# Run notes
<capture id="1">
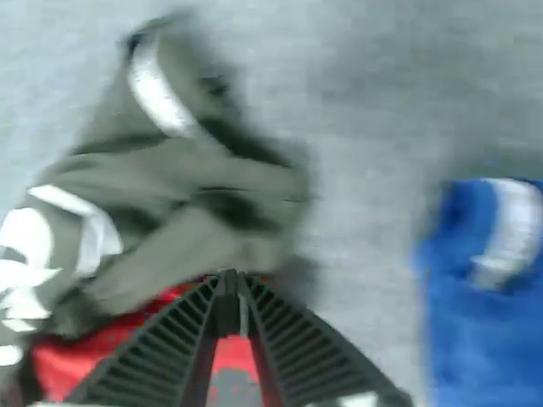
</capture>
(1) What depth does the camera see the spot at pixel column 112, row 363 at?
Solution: 8.6 cm
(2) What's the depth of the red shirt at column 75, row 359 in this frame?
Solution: 21.1 cm
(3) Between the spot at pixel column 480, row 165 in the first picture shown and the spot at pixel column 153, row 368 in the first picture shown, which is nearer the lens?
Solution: the spot at pixel column 153, row 368 in the first picture shown
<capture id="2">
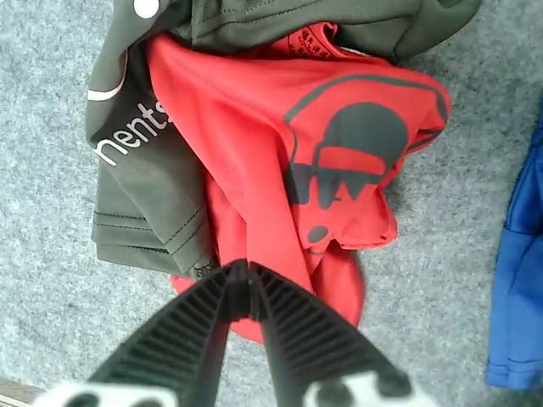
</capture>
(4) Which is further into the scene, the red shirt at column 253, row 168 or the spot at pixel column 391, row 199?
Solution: the spot at pixel column 391, row 199
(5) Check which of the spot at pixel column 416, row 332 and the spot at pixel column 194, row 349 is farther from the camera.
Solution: the spot at pixel column 416, row 332
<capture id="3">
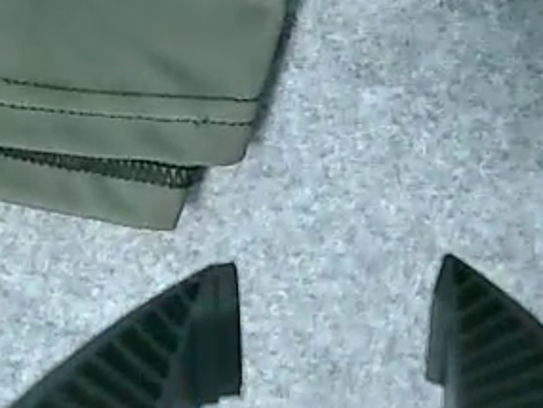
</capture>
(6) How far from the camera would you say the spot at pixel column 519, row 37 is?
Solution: 21.5 cm
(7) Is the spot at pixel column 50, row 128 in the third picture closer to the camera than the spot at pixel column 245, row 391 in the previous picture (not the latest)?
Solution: yes
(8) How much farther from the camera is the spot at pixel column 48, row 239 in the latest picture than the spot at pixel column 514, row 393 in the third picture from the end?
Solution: 4.5 cm
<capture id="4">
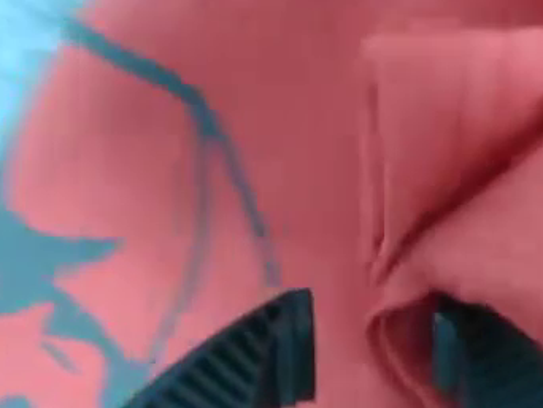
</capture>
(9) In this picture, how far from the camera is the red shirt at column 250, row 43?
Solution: 14.8 cm
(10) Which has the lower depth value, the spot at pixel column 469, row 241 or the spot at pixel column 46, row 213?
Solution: the spot at pixel column 469, row 241
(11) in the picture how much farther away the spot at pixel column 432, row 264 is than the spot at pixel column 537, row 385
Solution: 2.7 cm
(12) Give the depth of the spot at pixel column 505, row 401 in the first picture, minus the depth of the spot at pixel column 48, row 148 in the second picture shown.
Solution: -4.5 cm
